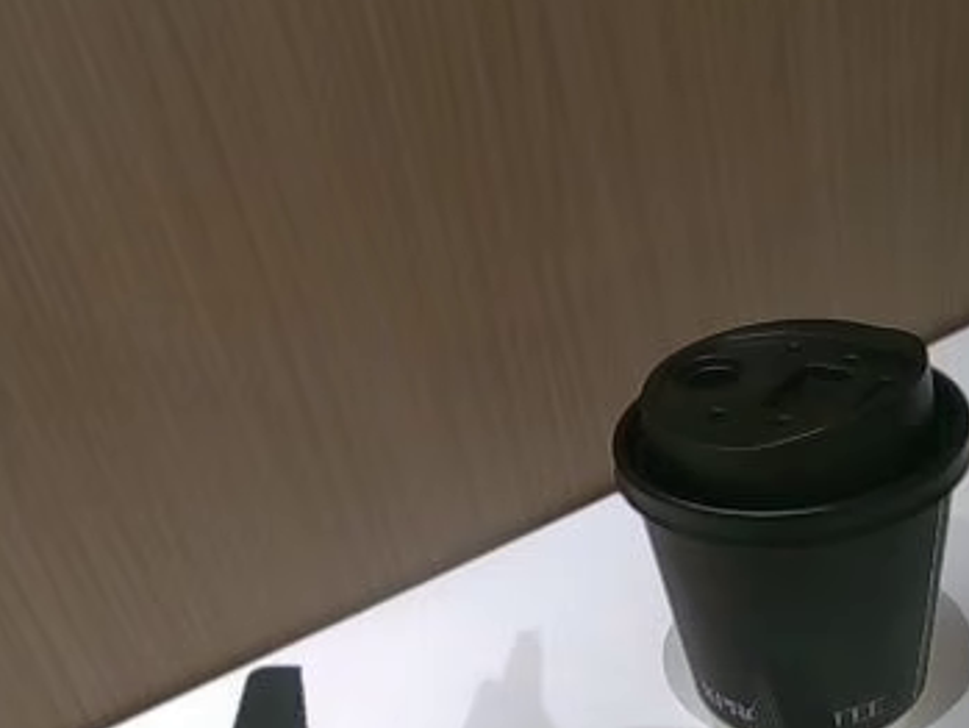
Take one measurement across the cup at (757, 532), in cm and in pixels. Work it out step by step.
Real size ~ 7.2 cm
Opposite edges: (648, 532), (945, 532)
Apparent size = 945 - 648 = 297 px
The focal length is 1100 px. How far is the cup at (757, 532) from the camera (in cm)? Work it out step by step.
Depth = focal length * real size / apparent size = 1100 * 7.2 / 297 = 26.7 cm
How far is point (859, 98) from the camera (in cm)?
43.2
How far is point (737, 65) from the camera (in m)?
0.40
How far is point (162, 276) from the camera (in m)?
0.34
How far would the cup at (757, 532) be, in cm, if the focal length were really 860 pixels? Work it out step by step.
Depth = focal length * real size / apparent size = 860 * 7.2 / 297 = 20.8 cm
